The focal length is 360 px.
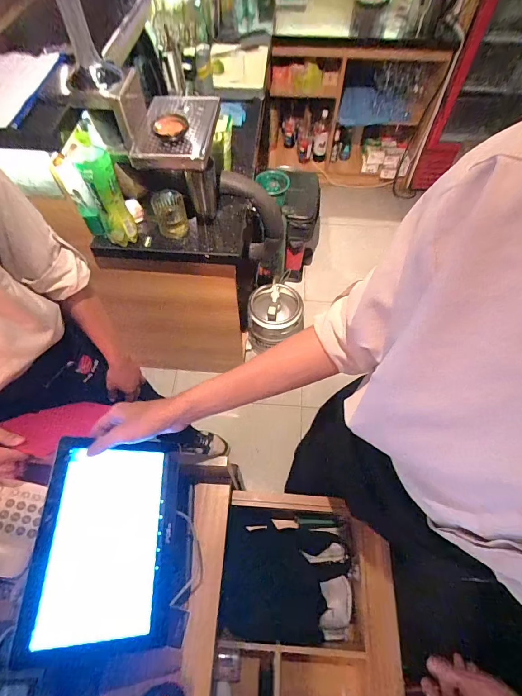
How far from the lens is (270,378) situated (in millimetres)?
471

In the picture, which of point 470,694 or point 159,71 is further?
point 159,71

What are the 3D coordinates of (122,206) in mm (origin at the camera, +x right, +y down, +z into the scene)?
(-338, -345, 867)

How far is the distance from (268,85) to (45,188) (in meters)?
1.234

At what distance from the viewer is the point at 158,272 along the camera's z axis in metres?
1.061

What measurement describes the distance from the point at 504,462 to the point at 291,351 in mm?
271

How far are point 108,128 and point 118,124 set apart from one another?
31 millimetres

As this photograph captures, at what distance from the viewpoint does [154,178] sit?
89.1cm

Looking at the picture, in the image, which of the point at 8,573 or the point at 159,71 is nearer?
the point at 8,573

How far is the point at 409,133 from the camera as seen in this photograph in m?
1.846

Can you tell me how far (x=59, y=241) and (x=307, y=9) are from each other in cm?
182.7

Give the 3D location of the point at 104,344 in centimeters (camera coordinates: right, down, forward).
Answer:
(-33.4, -0.8, 75.9)

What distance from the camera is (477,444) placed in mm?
254

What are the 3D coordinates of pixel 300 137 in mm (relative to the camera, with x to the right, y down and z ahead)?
(224, -1203, 2033)

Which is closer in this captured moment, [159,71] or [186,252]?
[186,252]

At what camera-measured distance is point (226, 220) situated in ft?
3.409

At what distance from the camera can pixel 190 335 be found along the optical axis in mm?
1392

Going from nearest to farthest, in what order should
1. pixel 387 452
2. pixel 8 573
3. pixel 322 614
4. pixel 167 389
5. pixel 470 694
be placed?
1. pixel 387 452
2. pixel 470 694
3. pixel 8 573
4. pixel 322 614
5. pixel 167 389

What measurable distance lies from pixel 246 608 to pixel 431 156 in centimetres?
206.2

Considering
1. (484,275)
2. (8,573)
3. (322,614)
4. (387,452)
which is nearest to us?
(484,275)

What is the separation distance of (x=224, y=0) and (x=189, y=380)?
5.139 ft

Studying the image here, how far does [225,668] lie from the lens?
2.099 feet

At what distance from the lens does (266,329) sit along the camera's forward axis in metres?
1.436
